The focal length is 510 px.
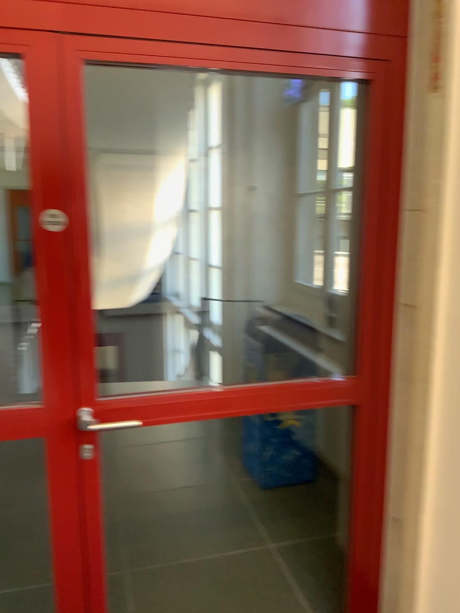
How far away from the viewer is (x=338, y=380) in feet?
5.80

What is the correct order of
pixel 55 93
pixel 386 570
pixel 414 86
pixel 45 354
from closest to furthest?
1. pixel 55 93
2. pixel 45 354
3. pixel 414 86
4. pixel 386 570

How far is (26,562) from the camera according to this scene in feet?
8.04

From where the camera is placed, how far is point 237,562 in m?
2.45

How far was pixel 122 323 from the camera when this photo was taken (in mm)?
4449

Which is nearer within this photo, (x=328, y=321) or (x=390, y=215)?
(x=390, y=215)

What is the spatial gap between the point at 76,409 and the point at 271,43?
47.7 inches

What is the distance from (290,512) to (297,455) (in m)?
0.41

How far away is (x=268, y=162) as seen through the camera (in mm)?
3967

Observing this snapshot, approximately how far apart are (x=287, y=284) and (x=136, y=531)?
200cm

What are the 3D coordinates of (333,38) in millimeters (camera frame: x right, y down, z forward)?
(313, -789, 1540)

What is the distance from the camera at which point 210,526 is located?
8.94ft

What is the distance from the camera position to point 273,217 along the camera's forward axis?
396cm

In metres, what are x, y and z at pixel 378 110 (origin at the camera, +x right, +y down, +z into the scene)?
(0.47, -0.60, 1.61)

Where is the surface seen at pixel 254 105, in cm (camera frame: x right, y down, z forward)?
(20, -158, 414)

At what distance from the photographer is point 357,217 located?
167cm

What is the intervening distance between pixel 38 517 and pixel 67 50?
2.41 metres

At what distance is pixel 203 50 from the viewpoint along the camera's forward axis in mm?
1429

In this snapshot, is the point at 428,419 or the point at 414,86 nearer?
the point at 414,86

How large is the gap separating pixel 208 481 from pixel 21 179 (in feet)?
7.65

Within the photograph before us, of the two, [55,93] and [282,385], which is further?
[282,385]

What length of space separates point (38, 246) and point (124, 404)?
0.54 m

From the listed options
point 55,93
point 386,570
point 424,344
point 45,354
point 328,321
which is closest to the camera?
point 55,93
